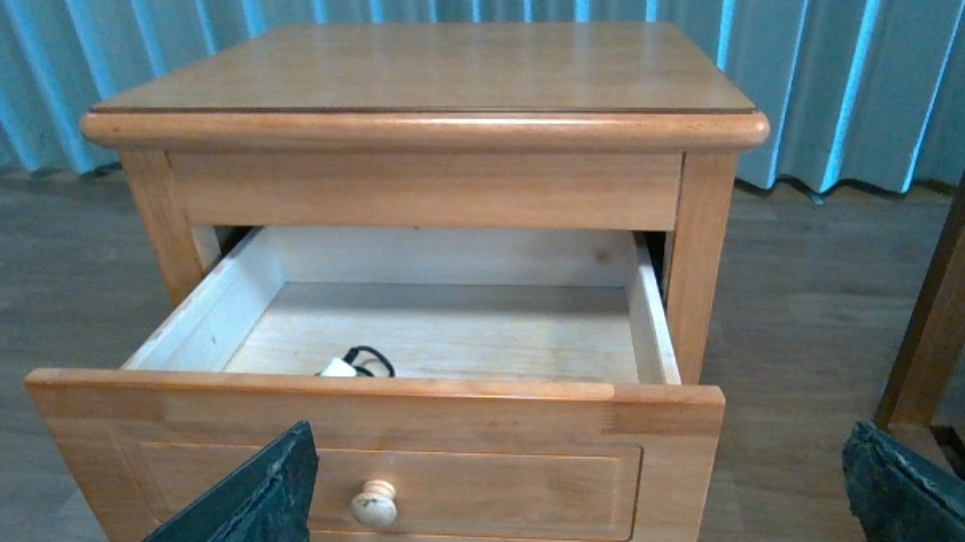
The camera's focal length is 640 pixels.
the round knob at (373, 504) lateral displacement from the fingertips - Left by 85mm
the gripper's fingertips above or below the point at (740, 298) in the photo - Below
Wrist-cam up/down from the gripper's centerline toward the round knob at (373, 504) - Down
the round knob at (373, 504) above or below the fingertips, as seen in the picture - Below
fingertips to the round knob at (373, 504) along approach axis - 165mm
